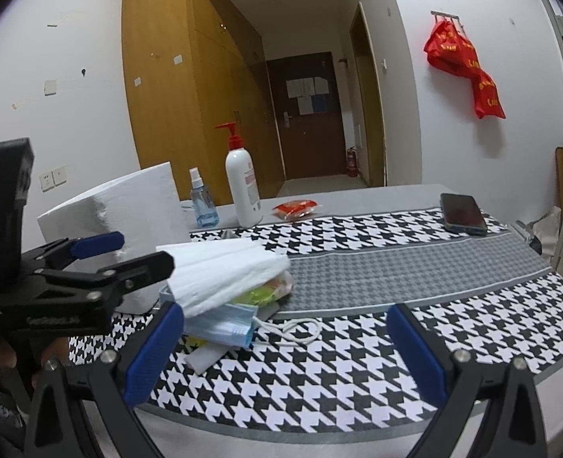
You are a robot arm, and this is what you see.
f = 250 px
Between the small blue spray bottle located at (203,206) and the black phone located at (463,214), the distance is 503 millimeters.
From the viewpoint of this photo, the blue mask located at (220,325) is 189 millimeters away.
The distance from the camera to the small blue spray bottle located at (203,206) is 493 millimeters.
The spot at (348,132) is at a depth of 3561 millimeters.
